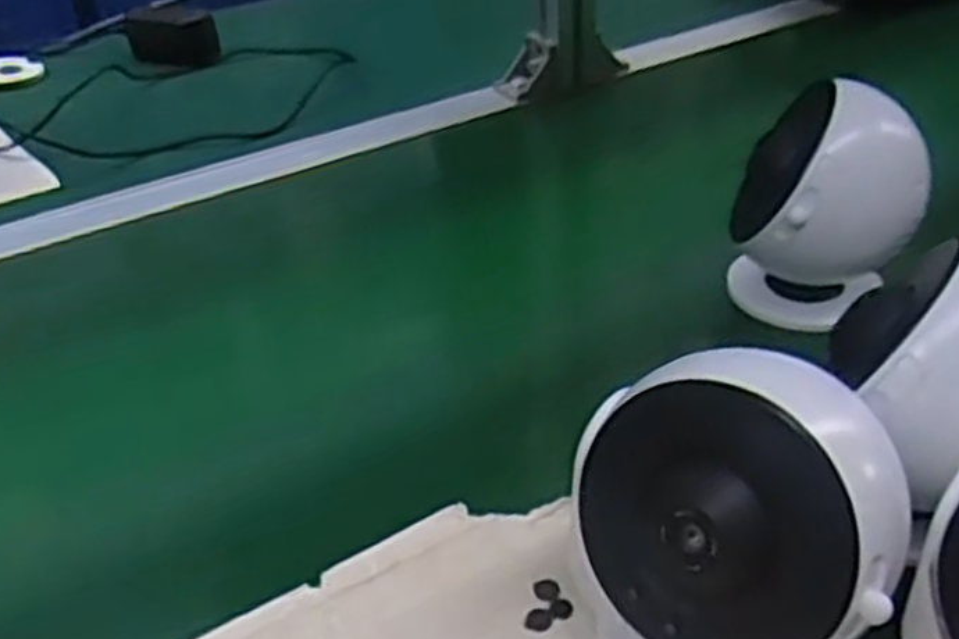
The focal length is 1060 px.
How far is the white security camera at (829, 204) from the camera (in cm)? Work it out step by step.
Edges: (894, 98), (748, 315)
Actual size ≈ 14.1 cm
Size in pixels = √((894 − 748)² + (315 − 98)²) = 262 px
Distance from the camera = focal length × actual size / size in pixels = 1060 × 14.1 / 262 = 57.0 cm
